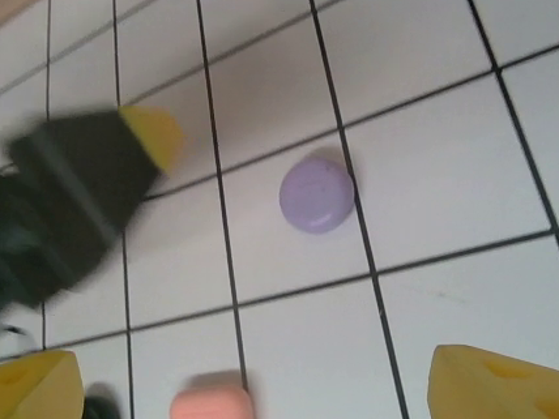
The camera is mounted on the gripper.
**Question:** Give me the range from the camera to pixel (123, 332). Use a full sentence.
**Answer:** Seen from the camera, pixel (123, 332) lies at a depth of 40.0 centimetres.

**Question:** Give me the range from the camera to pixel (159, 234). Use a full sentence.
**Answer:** Seen from the camera, pixel (159, 234) lies at a depth of 40.4 centimetres.

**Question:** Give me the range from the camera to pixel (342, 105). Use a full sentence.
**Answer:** Seen from the camera, pixel (342, 105) lies at a depth of 35.3 centimetres.

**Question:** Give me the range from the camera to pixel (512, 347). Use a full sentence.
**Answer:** Seen from the camera, pixel (512, 347) lies at a depth of 27.5 centimetres.

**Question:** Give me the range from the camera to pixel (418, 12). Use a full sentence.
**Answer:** Seen from the camera, pixel (418, 12) lies at a depth of 34.1 centimetres.

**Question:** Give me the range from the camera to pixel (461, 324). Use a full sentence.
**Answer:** Seen from the camera, pixel (461, 324) lies at a depth of 28.8 centimetres.

